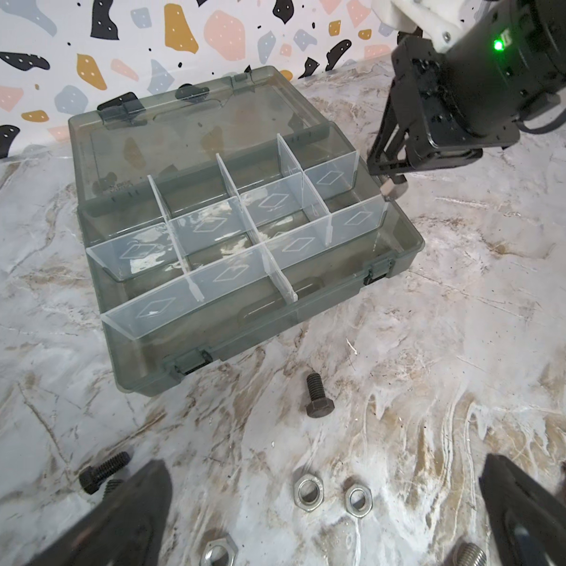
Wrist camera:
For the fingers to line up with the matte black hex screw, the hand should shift 1.1 centimeters left.
